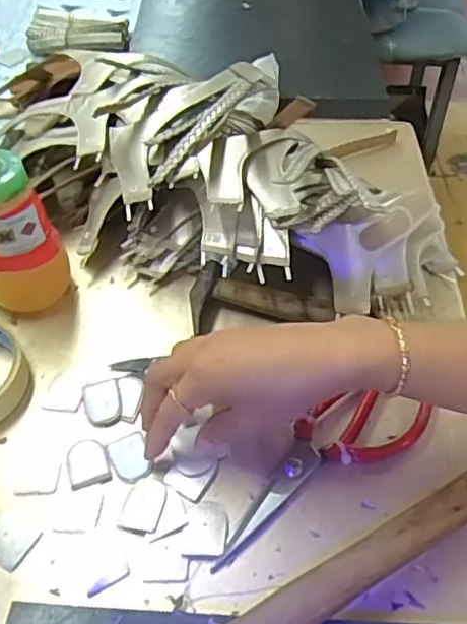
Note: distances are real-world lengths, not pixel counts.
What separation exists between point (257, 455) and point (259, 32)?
562mm

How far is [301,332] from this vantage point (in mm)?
370

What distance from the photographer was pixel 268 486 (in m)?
0.414

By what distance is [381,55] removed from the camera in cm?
115.8

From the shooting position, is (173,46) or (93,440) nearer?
(93,440)

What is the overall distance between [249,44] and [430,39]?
1.987 ft

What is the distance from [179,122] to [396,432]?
11.61 inches

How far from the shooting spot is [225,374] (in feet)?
1.187

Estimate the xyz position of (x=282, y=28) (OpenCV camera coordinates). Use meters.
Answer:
(0.063, -0.362, 0.761)

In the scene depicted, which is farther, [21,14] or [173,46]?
[21,14]

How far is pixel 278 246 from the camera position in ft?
1.551

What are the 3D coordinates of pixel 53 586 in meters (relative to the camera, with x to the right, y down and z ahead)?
(-0.104, 0.158, 0.382)

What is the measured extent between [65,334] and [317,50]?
499 mm

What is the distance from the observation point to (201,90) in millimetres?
515

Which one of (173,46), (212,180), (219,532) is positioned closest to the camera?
(219,532)

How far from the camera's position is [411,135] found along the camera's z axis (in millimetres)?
642

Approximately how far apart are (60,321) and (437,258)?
322 millimetres

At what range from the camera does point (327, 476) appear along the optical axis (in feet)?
1.362

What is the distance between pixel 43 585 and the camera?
15.05 inches

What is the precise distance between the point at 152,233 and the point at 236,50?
0.341m

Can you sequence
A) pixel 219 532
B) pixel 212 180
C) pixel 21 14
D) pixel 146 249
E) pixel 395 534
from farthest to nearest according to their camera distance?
pixel 21 14, pixel 146 249, pixel 212 180, pixel 219 532, pixel 395 534

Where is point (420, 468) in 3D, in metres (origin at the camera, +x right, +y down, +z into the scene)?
(0.127, 0.105, 0.424)

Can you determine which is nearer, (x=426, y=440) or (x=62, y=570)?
(x=62, y=570)
